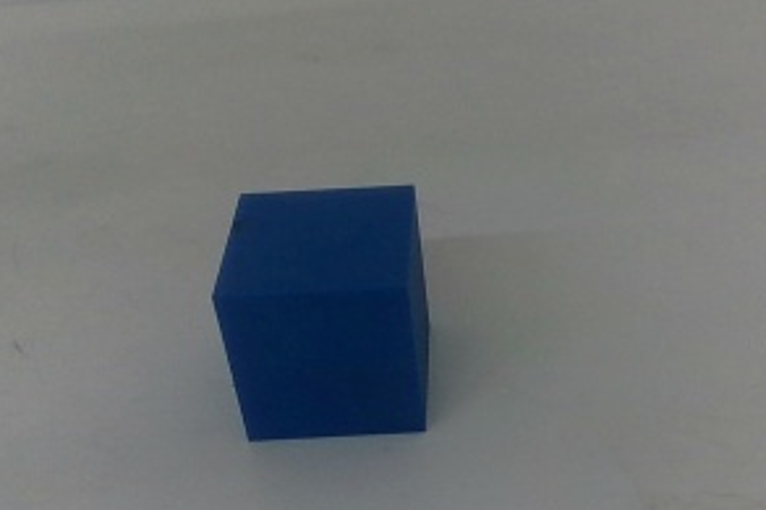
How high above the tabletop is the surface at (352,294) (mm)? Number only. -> 50
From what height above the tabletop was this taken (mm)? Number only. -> 222
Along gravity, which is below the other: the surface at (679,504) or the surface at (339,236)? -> surface at (679,504)
